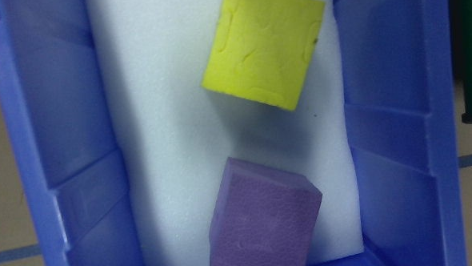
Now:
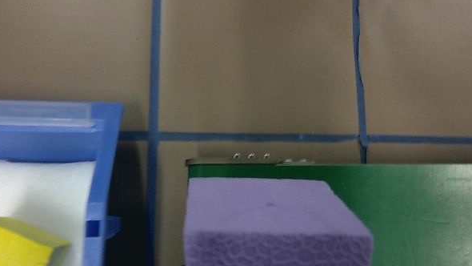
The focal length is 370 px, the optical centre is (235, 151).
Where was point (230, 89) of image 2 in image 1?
out of view
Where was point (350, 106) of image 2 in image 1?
out of view
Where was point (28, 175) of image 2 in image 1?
out of view
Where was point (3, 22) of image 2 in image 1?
out of view
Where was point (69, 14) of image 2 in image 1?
out of view
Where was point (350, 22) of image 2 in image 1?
out of view
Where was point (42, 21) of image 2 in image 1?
out of view
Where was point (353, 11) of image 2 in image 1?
out of view
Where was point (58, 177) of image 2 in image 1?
out of view
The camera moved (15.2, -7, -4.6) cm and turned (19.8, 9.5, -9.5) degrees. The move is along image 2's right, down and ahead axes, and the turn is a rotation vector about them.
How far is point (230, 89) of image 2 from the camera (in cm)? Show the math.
Match in image 1: out of view, so can't triangulate
Depth ≈ 41.5 cm
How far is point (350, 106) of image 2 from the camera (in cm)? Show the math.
Match in image 1: out of view, so can't triangulate
Depth ≈ 44.2 cm
